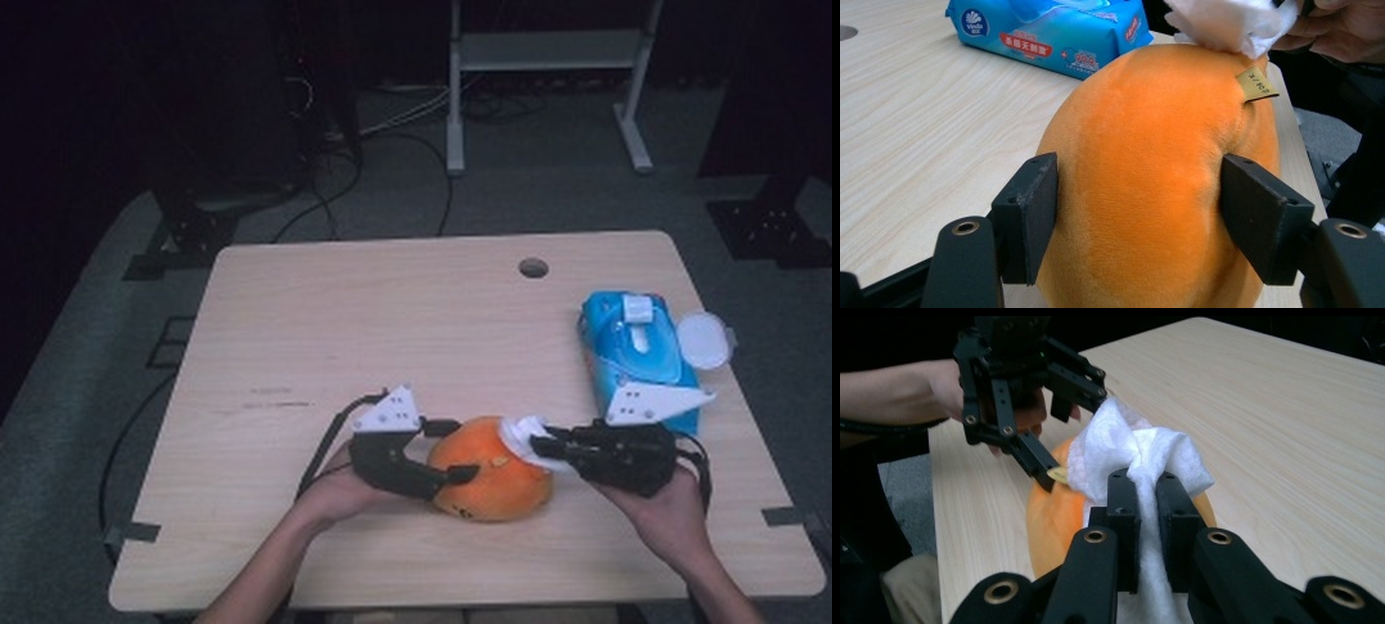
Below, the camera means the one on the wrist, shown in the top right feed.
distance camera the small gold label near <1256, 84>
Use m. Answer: 0.094
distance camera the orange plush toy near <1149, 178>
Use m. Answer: 0.082
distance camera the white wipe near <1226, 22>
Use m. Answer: 0.108
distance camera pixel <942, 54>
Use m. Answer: 0.304
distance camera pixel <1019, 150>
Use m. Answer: 0.216
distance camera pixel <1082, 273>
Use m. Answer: 0.081
